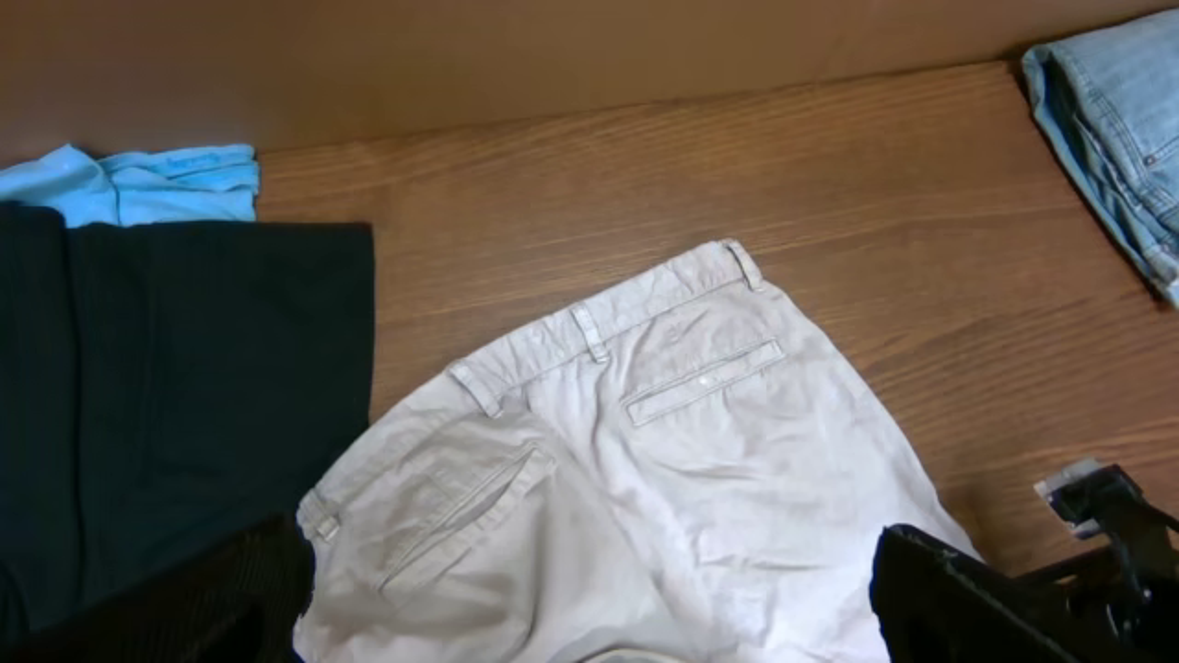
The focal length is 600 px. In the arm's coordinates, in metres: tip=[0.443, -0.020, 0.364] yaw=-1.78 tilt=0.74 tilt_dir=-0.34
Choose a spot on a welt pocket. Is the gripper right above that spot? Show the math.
Welt pocket: pixel (730, 369)
Where the gripper would land: (529, 512)
Gap right in the image ≈ 0.160 m
Gap up in the image ≈ 0.116 m
Image right, in the arm's axes = (cos(yaw), sin(yaw)) = (cos(-1.78), sin(-1.78)) = (-0.208, -0.978)
Image up, in the arm's axes = (-sin(yaw), cos(yaw)) = (0.978, -0.208)
Move = gap right × image right + gap up × image up = 0.160 × (-0.208, -0.978) + 0.116 × (0.978, -0.208) = (0.080, -0.181) m
Goal = tip + move = (0.443, -0.020) + (0.080, -0.181) = (0.523, -0.201) m
Distance to move = √(0.080² + (-0.181)²) = 0.198 m
Lined up (within 0.02 m)? 0.198 ≥ 0.02, so no
